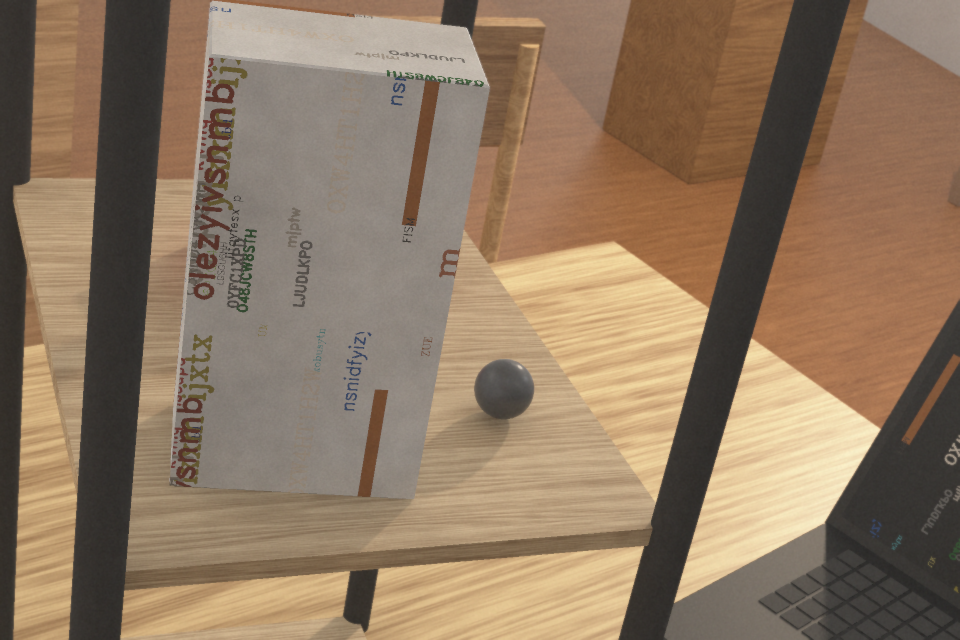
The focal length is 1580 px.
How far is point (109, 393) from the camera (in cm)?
49.9
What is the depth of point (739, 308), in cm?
56.9
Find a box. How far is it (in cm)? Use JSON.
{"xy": [321, 248], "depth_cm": 55.2}
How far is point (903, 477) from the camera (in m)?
1.179
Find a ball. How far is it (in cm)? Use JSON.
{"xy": [504, 389], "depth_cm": 65.9}
